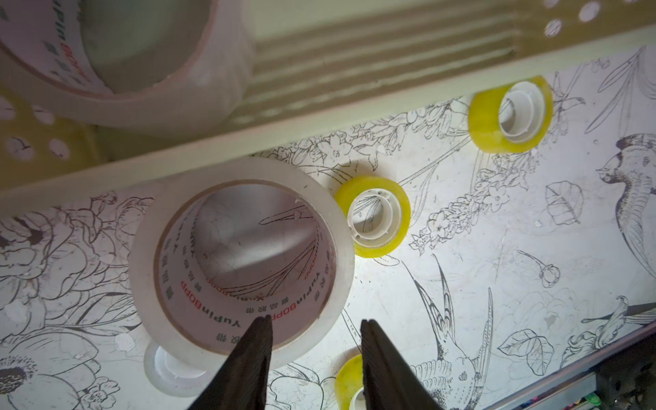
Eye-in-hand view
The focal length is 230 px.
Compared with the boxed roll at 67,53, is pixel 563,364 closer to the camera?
no
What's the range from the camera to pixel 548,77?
16.7 cm
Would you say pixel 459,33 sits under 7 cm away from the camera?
no
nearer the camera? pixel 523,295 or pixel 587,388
pixel 523,295
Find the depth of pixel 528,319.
20.4 cm
